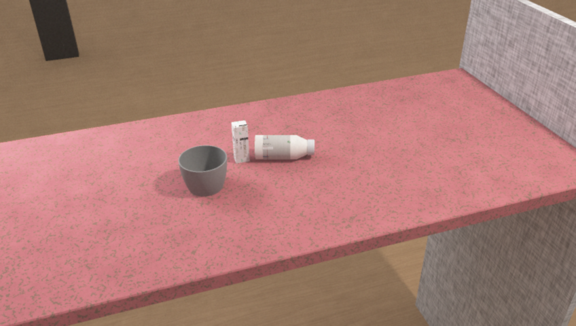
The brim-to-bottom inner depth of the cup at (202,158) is 5.8 centimeters.
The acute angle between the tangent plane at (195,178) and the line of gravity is 5°.
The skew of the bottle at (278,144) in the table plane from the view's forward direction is 89°.
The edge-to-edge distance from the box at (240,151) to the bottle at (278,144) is 1.2 centimeters.
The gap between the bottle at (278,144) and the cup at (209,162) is 7.1 centimeters.
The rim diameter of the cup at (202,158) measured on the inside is 8.1 centimeters.
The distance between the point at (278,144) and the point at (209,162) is 13.3 centimeters.
